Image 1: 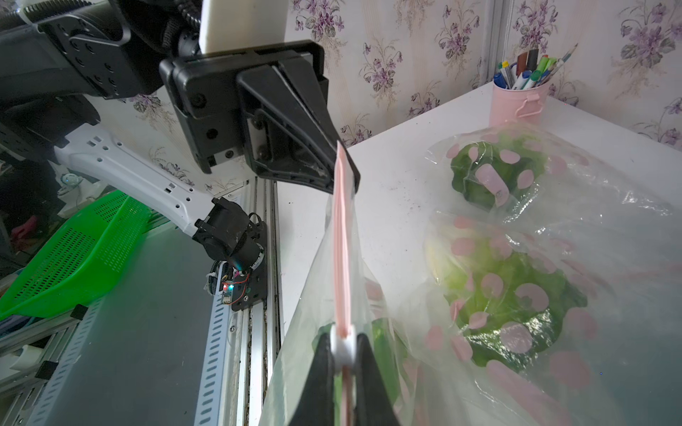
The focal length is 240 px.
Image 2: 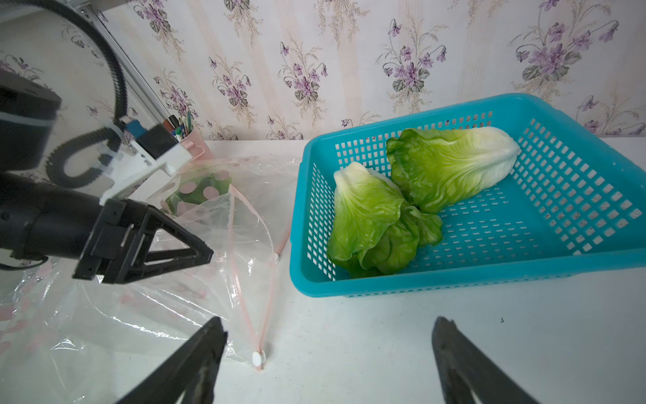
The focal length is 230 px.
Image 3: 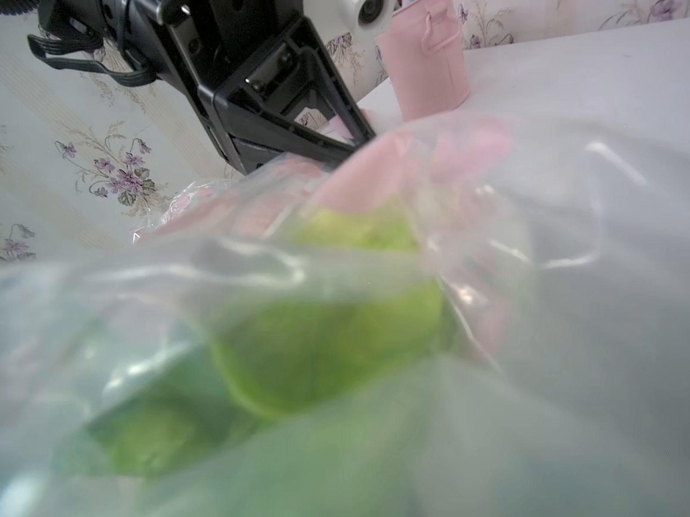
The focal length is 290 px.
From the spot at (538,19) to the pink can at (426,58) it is 19.7 centimeters.
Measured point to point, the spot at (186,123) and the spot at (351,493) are 57.4 centimeters apart.
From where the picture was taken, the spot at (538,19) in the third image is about 37.6 centimeters away.
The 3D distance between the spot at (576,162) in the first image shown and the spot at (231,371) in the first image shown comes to 58.3 centimeters.
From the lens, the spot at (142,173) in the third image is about 50.7 centimeters away.
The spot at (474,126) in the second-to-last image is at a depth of 36.9 centimeters.
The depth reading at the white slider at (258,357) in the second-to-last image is 29.3 centimeters.
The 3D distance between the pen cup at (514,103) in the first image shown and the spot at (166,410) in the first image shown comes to 76.5 centimeters.
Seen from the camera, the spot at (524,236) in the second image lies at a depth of 30.6 centimeters.
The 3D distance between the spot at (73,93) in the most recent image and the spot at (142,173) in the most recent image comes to 12.5 centimeters.
